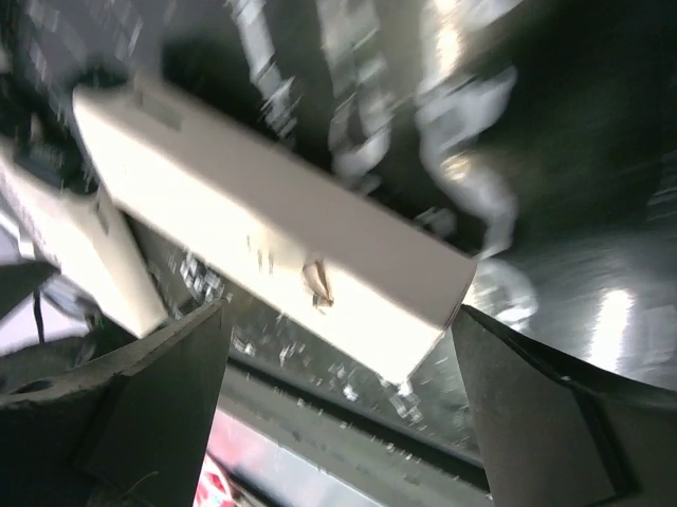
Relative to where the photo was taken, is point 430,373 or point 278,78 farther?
point 430,373

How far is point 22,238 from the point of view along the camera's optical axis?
45.6cm

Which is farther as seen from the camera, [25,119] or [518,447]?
[25,119]

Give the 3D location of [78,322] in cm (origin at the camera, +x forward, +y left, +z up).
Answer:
(59.6, 38.3, -9.4)

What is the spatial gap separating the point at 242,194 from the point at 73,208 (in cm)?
19.2

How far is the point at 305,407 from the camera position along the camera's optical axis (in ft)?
1.123

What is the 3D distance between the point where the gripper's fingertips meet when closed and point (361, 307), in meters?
0.013

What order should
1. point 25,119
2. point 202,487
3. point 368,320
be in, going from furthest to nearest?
1. point 202,487
2. point 25,119
3. point 368,320

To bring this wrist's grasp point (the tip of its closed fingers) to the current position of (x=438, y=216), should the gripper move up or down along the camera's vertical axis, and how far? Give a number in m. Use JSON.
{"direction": "up", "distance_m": 0.035}

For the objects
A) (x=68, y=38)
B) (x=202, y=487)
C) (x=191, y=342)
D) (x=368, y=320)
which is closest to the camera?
(x=191, y=342)

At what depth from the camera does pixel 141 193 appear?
0.572 feet

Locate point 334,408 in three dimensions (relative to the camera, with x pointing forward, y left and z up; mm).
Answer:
(318, 6, -116)

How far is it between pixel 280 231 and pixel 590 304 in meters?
0.106

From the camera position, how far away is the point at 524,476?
3.52 inches

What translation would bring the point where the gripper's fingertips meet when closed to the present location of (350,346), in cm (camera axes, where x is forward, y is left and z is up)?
(1.3, -0.5, -1.5)

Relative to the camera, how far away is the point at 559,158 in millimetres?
115

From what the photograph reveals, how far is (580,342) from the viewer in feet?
0.489

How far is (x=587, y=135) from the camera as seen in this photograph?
10.7 cm

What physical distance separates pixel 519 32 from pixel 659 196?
5.6 cm

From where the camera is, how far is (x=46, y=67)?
24.1 cm

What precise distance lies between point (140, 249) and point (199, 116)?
21.1 cm

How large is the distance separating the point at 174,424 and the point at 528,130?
0.121 meters

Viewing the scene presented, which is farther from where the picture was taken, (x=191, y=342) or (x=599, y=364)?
(x=599, y=364)

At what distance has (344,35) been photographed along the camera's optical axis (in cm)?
12.7

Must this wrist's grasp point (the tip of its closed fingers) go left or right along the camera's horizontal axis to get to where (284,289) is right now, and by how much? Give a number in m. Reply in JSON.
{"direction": "left", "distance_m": 0.021}

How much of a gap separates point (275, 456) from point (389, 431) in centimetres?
26.0

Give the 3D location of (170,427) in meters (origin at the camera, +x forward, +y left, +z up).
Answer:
(0.098, 0.041, -0.040)
